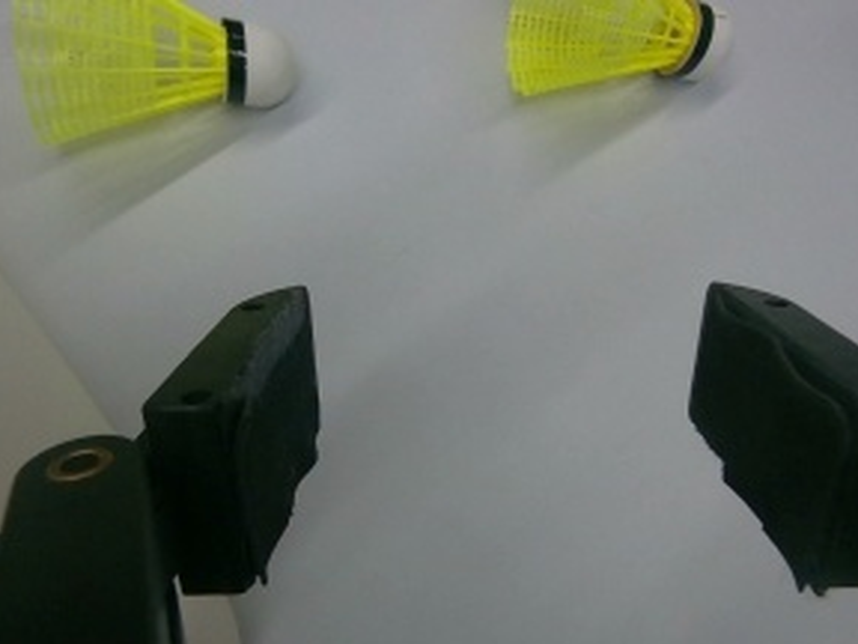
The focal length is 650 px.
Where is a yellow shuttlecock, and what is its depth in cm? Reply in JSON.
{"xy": [126, 61], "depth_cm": 19.0}
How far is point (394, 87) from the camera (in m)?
0.24
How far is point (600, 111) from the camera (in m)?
0.25
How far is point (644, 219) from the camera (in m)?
0.24
